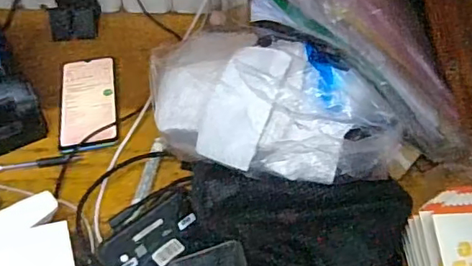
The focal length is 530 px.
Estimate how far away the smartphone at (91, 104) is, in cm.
72.5
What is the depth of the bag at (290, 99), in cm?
59.1
